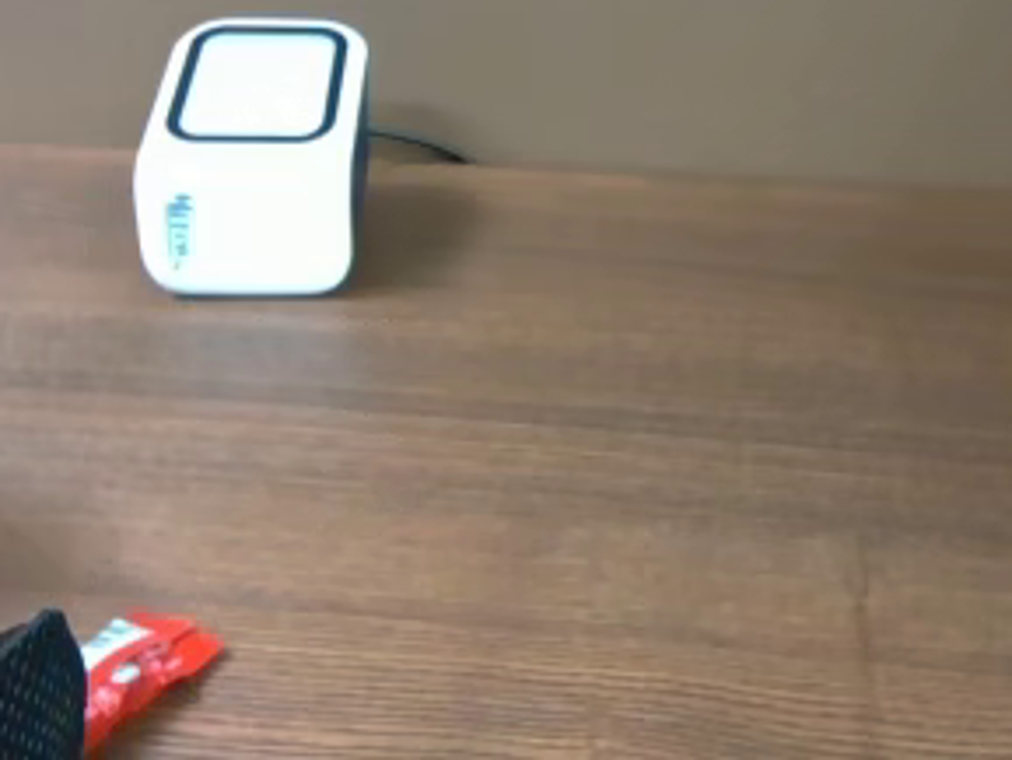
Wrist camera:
If this photo were flipped top-to-bottom, on which side would the white scanner appear, right or left?
left
Suppose the white scanner and the thin red packet near (148, 649) were shifted, keeping their distances from the camera, so it looked straight through both. Which would be in front, the thin red packet near (148, 649) or the white scanner?
the thin red packet
